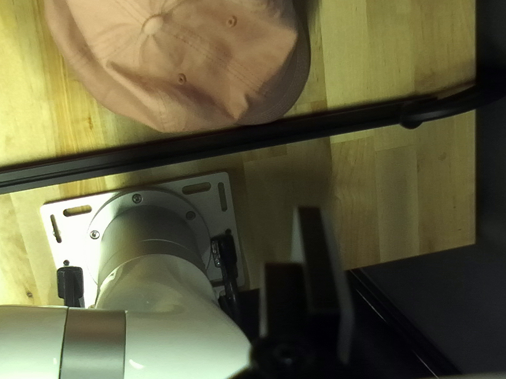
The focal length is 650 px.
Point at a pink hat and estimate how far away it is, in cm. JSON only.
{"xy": [167, 3], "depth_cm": 44.2}
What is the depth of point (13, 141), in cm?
61.6
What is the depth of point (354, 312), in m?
1.134
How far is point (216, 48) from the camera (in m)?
0.510
